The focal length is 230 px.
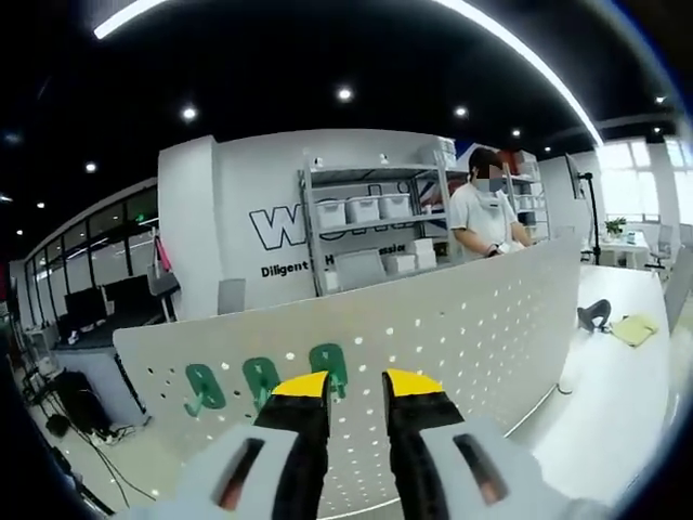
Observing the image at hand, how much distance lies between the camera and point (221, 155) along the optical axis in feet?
7.073

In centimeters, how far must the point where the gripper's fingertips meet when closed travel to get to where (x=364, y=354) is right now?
5.0

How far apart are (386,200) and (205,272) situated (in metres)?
1.957

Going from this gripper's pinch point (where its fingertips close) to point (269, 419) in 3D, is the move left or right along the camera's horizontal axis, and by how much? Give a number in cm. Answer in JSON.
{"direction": "left", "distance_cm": 3.1}

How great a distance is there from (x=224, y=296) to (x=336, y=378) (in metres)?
2.135

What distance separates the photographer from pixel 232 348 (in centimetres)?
14.0

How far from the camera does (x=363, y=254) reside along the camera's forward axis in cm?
214.6

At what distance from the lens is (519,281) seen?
0.221m

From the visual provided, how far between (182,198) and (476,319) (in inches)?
103.21

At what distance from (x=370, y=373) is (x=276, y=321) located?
87 millimetres

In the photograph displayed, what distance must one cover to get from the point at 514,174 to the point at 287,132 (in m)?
4.228

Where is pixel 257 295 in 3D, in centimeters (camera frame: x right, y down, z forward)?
(-107.8, 33.8, 242.5)

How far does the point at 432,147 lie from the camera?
2.484 metres

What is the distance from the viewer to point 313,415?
0.079m

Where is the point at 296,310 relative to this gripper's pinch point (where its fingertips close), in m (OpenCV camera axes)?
(-0.036, -0.020, 0.027)

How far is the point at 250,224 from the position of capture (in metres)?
2.342

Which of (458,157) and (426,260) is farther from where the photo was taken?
(458,157)

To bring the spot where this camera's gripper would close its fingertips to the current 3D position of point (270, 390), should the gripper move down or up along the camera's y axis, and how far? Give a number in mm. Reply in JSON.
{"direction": "down", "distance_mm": 46}

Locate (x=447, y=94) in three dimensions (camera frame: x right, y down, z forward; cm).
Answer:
(130.1, -232.5, 227.8)

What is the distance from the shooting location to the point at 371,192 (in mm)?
2745

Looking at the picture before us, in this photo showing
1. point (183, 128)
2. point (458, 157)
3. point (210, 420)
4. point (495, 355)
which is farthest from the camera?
point (458, 157)

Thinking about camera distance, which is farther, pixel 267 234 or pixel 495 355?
pixel 267 234

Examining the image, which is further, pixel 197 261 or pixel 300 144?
pixel 300 144

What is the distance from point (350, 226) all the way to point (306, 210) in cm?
66.1

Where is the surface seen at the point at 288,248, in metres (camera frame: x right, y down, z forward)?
(-0.714, -0.187, 2.494)

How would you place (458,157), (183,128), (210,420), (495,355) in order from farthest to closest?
1. (458,157)
2. (183,128)
3. (495,355)
4. (210,420)

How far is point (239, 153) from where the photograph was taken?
2.227m
